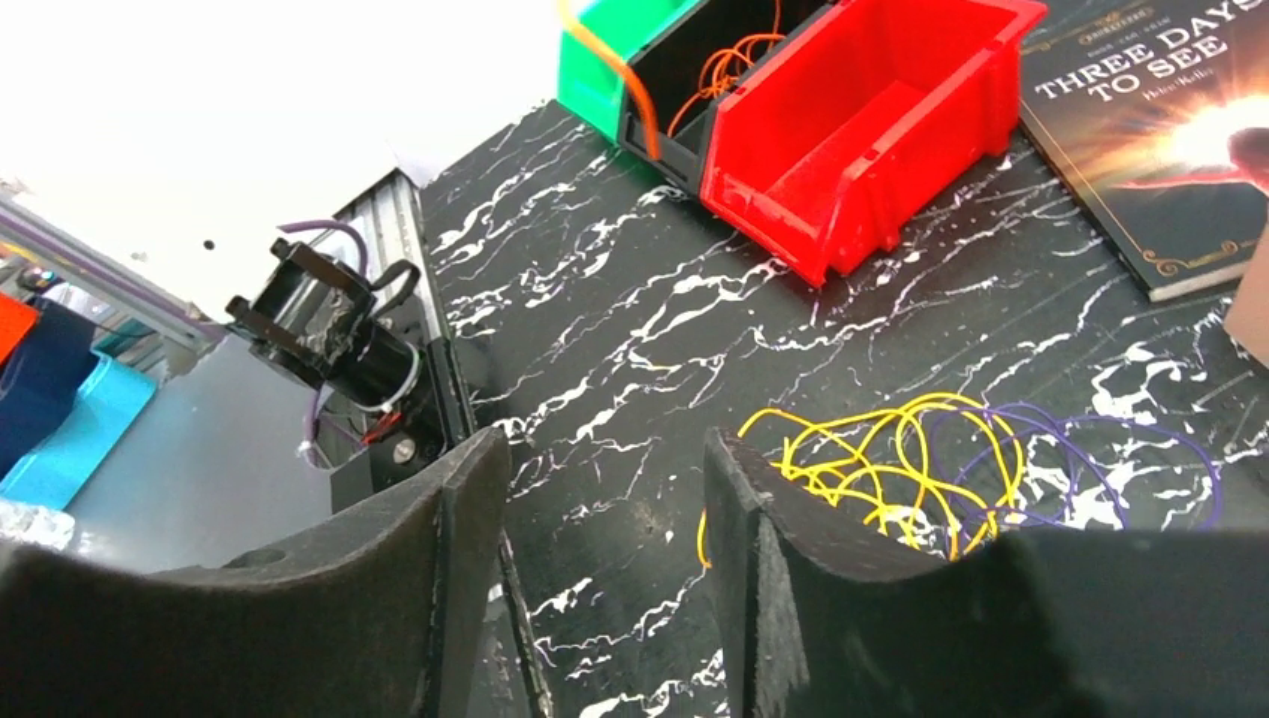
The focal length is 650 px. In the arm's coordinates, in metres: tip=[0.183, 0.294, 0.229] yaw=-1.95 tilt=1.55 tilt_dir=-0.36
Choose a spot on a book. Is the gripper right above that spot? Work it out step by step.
Book: pixel (1144, 68)
Where the gripper would land: (810, 657)
Gap right in the picture ~ 0.253 m
Gap up in the picture ~ 0.285 m
Picture right, in the arm's axes = (cos(yaw), sin(yaw)) = (cos(-1.95), sin(-1.95)) = (-0.370, -0.929)
Picture up, in the arm's axes = (-sin(yaw), cos(yaw)) = (0.929, -0.370)
Move = gap right * picture right + gap up * picture up = 0.253 * (-0.370, -0.929) + 0.285 * (0.929, -0.370) = (0.171, -0.340) m
Target = tip + move = (0.183, 0.294) + (0.171, -0.340) = (0.354, -0.046) m
Length of the move = sqrt(0.171**2 + (-0.340)**2) = 0.381 m
Lined up (within 0.02 m)? 0.381 >= 0.02, so no
